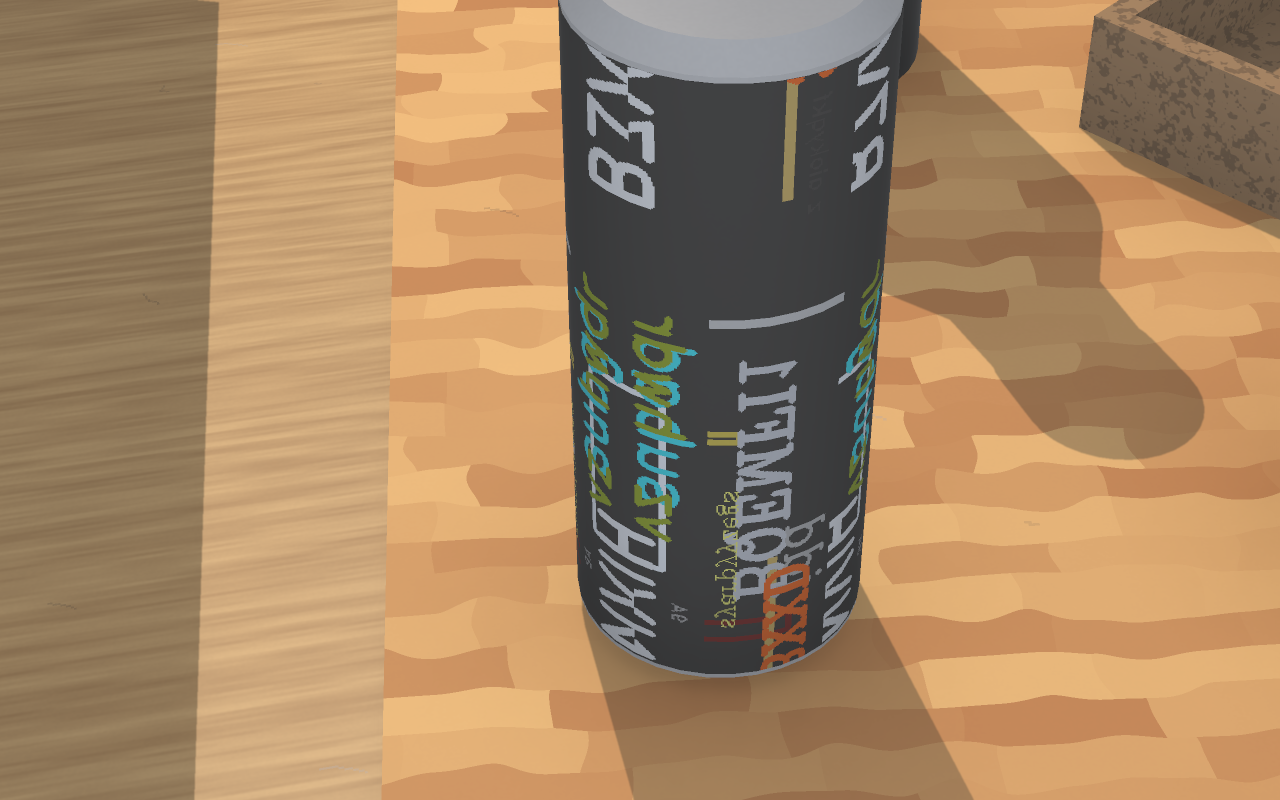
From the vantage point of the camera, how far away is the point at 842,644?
1.382 ft

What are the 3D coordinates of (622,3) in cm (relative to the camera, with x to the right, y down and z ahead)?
(-0.3, -5.9, 33.7)

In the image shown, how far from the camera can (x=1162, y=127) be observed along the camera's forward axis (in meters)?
0.535

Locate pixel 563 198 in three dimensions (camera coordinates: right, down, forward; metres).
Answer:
(-0.018, -0.047, 0.532)

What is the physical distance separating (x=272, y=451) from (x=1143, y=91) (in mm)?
222

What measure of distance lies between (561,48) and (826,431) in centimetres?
7.9

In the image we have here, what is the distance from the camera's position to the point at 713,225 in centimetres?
34.6

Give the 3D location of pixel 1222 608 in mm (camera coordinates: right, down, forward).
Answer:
(110, 39, 428)

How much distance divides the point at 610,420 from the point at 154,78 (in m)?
0.242

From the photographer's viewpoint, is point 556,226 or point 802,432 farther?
point 556,226

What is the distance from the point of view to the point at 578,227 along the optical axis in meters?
0.364

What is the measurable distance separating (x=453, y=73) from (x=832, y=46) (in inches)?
10.08

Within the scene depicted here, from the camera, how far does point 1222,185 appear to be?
53.1 cm

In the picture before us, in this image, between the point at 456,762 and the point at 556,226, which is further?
the point at 556,226

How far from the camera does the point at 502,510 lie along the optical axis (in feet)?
1.476

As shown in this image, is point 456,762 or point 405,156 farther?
point 405,156

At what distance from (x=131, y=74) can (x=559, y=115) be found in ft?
0.365

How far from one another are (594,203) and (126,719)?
5.26 inches

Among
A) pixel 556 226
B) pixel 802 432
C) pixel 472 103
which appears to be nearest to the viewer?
pixel 802 432

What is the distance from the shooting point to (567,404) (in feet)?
1.558

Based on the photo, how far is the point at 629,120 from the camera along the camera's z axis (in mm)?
339

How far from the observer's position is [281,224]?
0.526 metres

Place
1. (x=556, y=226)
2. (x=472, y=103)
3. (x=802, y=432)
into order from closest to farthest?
(x=802, y=432) → (x=556, y=226) → (x=472, y=103)
